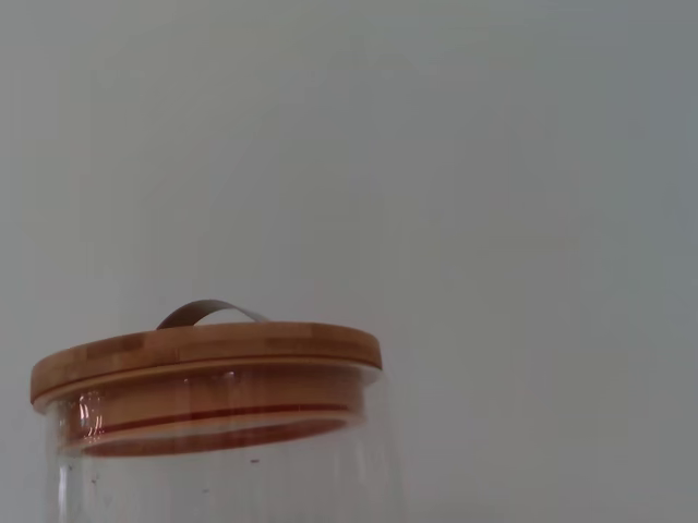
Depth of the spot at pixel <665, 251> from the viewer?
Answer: about 13.9 in
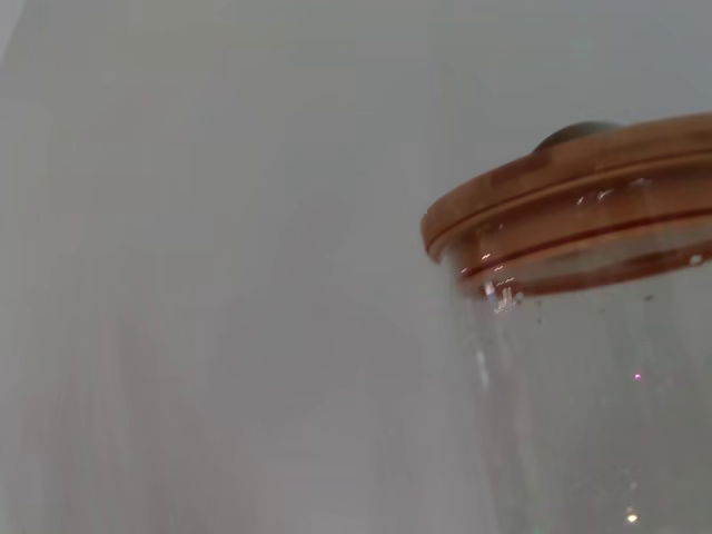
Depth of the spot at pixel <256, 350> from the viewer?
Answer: about 26.4 in
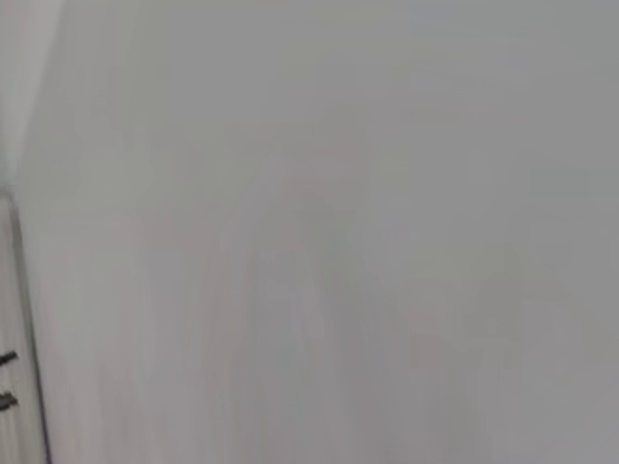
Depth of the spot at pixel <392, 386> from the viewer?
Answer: about 44.3 in
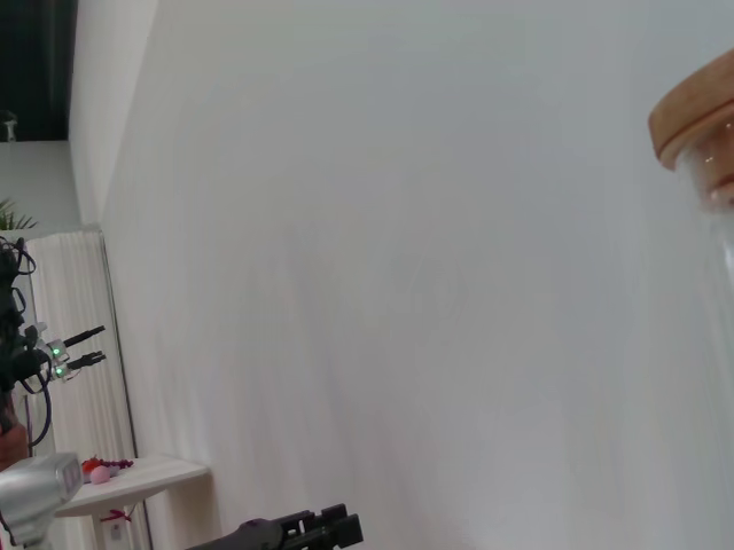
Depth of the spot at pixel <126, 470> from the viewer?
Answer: about 99.2 in
